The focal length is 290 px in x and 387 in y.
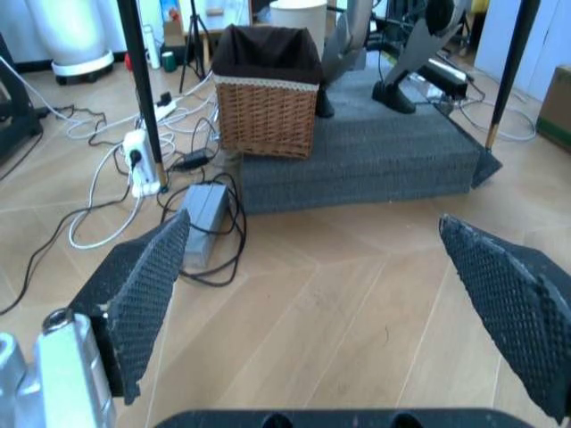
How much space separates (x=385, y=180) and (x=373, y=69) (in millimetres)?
756

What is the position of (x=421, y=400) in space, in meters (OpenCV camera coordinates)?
(0.277, 0.282, 0.571)

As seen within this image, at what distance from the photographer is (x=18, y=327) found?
72.1cm

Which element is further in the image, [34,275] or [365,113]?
[365,113]

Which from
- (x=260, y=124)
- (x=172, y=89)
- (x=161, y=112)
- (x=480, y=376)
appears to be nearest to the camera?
(x=480, y=376)

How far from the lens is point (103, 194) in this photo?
43.19 inches

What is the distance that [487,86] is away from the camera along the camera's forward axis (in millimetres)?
1618

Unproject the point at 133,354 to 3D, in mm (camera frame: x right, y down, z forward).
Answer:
(-41, 29, 79)

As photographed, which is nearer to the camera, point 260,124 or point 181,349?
point 181,349

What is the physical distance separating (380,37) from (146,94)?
5.084 feet

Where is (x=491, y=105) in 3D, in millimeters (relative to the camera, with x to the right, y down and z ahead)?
(1054, -407, 1451)

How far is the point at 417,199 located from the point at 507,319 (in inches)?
38.33

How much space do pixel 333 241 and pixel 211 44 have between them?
1802 millimetres

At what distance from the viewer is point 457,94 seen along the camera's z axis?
1230mm

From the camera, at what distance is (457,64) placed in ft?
6.202

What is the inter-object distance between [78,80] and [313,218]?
82.71 inches

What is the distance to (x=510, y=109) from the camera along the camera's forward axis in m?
1.407

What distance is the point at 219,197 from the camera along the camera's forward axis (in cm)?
95.5

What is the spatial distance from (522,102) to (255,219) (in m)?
1.463

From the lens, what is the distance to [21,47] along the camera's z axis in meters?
2.246

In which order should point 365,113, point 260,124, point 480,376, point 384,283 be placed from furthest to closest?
1. point 365,113
2. point 260,124
3. point 384,283
4. point 480,376

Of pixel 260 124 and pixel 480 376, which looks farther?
pixel 260 124

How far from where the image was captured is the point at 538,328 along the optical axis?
81 mm
